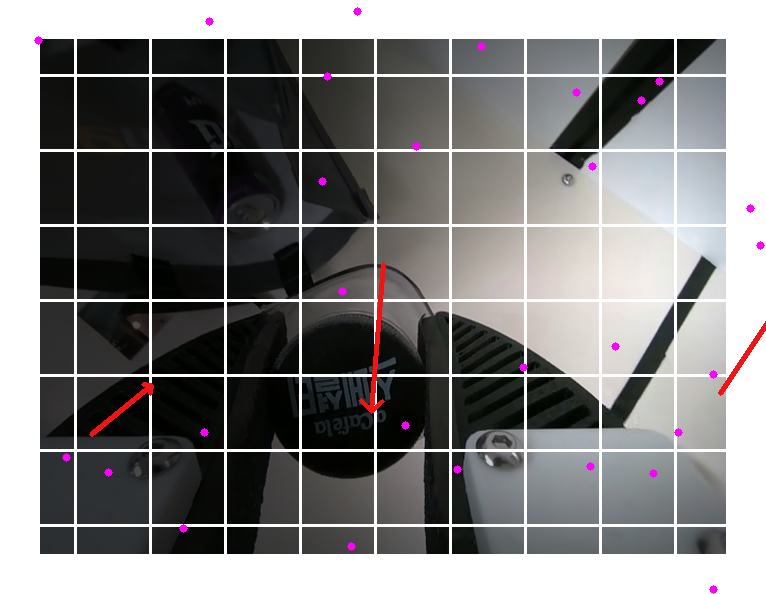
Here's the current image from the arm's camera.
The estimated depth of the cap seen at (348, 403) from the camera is 98 millimeters.
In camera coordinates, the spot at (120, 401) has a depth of 81 millimeters.
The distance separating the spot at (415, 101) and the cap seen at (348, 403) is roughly 432 millimeters.
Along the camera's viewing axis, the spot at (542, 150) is 455 millimeters out.
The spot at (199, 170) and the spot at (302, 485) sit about 284 millimeters from each other.
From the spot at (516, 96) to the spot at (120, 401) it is 455 millimeters.
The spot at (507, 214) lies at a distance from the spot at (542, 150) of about 87 millimeters.
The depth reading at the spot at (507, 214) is 437 millimeters.
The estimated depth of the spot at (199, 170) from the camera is 345 millimeters.
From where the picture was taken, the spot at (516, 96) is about 429 millimeters away.
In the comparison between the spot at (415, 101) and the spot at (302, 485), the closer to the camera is the spot at (302, 485).
